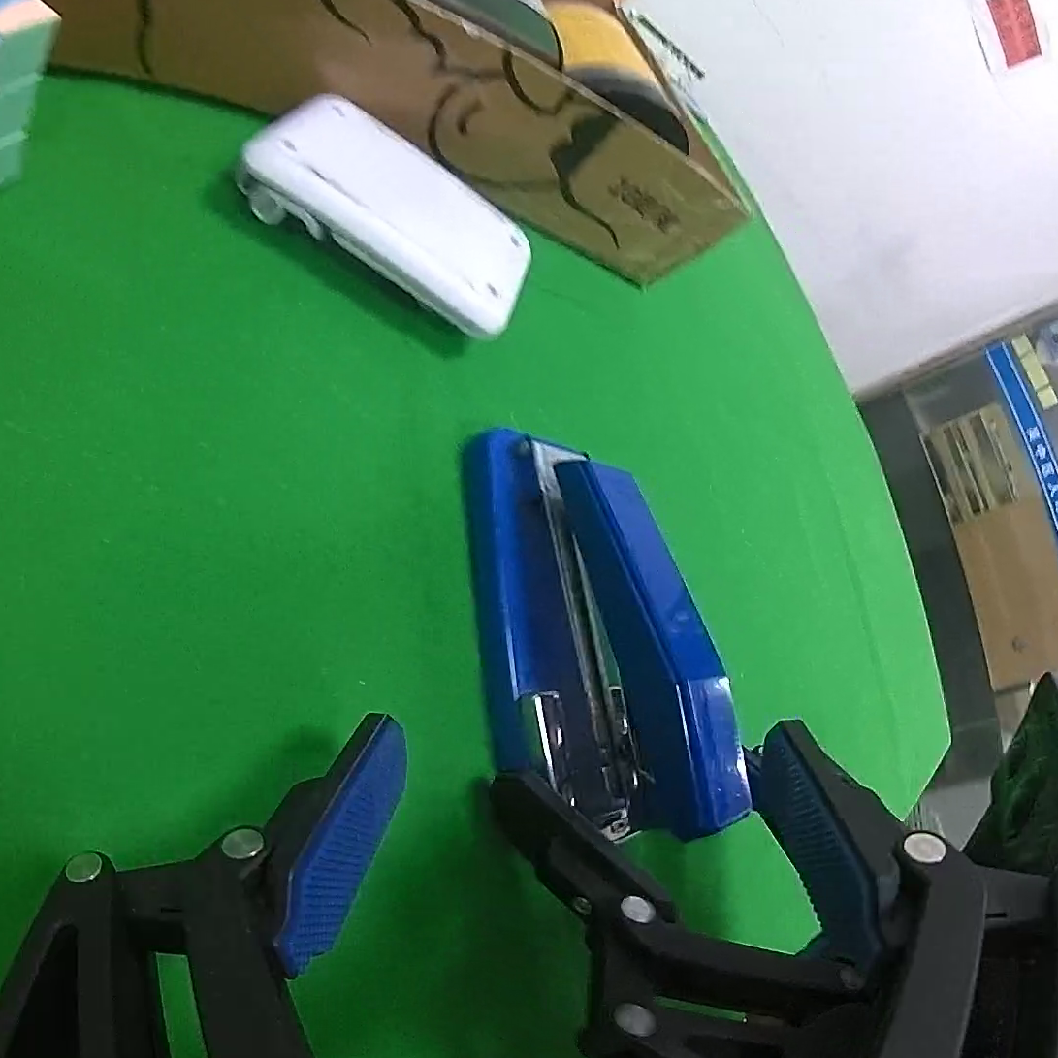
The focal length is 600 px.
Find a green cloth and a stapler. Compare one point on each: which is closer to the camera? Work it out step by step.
Green cloth: pixel (133, 510), depth ≈ 10.8 cm
Stapler: pixel (607, 686), depth ≈ 17.2 cm
Depths: 10.8 < 17.2
Answer: green cloth
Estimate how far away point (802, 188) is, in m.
1.182
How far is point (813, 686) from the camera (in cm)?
34.3
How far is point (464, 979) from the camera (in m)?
0.132
